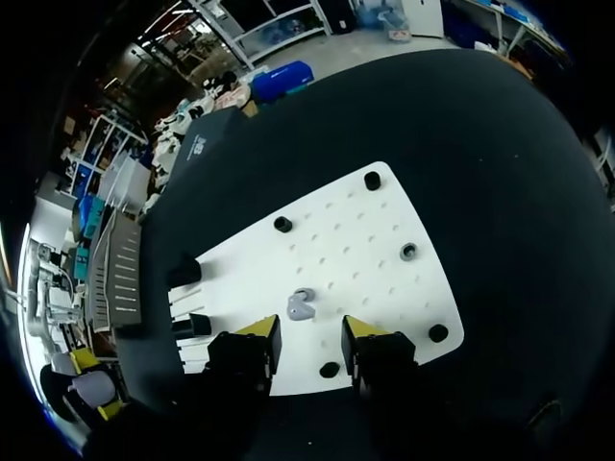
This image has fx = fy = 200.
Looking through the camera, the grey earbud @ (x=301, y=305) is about 120 millimeters away.
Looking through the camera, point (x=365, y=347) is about 79 millimeters away.
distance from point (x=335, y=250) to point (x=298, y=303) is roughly 51 millimeters
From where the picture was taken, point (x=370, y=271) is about 138 millimeters away.
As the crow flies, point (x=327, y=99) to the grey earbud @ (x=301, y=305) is 233 millimeters.
